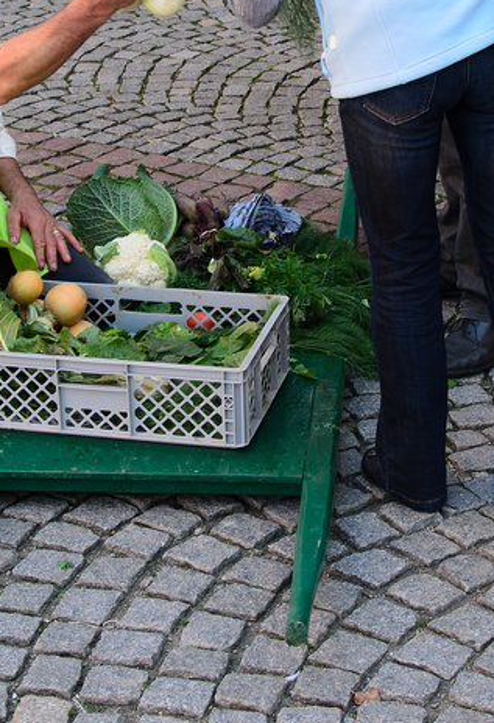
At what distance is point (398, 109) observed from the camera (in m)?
2.99

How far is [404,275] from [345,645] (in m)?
0.77

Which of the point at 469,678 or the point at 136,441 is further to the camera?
the point at 136,441

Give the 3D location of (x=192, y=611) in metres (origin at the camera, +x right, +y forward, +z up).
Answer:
(-0.11, 3.25, -0.52)

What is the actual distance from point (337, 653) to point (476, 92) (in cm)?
116

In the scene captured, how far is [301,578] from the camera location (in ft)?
10.3

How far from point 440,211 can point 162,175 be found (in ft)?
3.80

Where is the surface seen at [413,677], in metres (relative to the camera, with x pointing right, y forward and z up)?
(0.33, 3.03, -0.61)

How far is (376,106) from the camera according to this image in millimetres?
3009

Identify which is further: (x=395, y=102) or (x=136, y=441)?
(x=136, y=441)

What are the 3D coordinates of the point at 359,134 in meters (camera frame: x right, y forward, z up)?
(0.23, 3.08, 0.46)

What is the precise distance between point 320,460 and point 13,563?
0.71 m

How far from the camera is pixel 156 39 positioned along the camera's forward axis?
7042 millimetres

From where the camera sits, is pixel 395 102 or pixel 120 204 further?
pixel 120 204

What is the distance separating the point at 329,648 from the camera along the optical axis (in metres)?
3.12

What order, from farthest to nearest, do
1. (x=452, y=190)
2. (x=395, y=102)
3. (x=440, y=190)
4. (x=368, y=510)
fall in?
(x=440, y=190) → (x=452, y=190) → (x=368, y=510) → (x=395, y=102)

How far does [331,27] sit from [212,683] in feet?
4.33

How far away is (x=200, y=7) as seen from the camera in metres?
7.48

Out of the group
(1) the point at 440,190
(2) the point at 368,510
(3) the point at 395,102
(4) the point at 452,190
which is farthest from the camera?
(1) the point at 440,190

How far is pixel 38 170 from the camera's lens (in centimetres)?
554

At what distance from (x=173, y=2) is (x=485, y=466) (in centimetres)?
136

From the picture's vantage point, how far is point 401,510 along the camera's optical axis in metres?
3.54

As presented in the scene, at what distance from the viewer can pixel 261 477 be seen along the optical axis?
11.2ft
